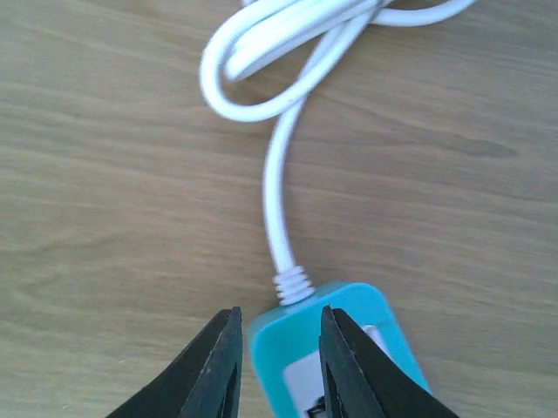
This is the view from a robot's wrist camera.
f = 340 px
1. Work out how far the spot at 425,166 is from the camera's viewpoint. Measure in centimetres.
16.1
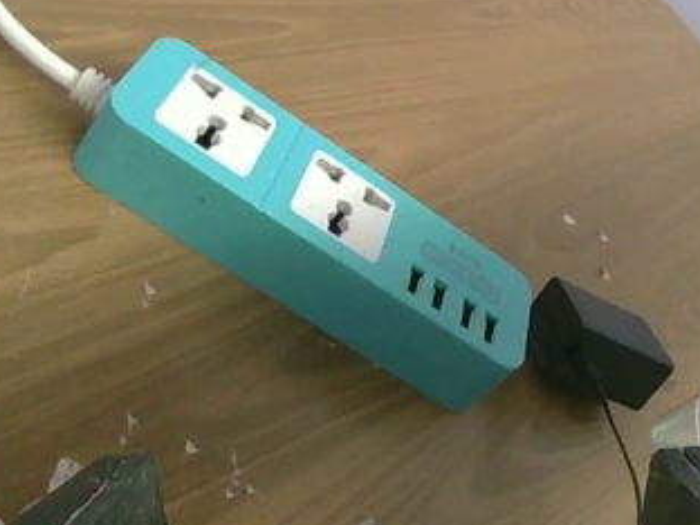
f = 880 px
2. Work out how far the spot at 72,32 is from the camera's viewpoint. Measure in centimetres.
31.1
